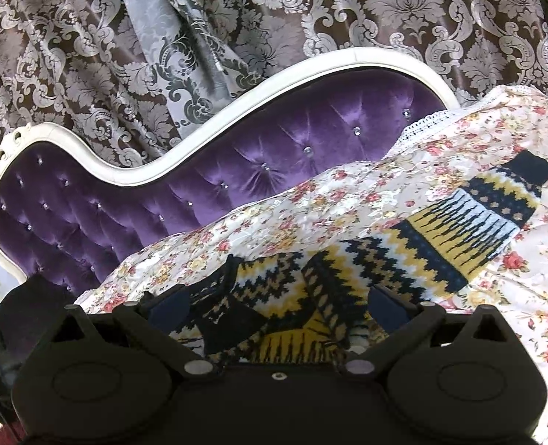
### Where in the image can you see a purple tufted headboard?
(167, 189)

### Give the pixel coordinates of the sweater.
(351, 277)

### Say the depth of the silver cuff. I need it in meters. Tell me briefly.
I'd need a view that shows the silver cuff, and this one doesn't.

